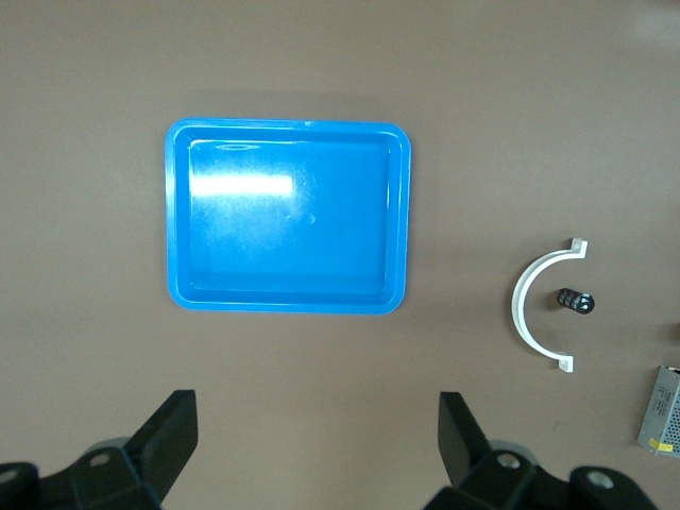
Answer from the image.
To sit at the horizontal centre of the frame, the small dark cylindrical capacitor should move left.
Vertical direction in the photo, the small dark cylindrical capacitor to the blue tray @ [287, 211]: up.
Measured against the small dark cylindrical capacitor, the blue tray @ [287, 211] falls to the left in the image.
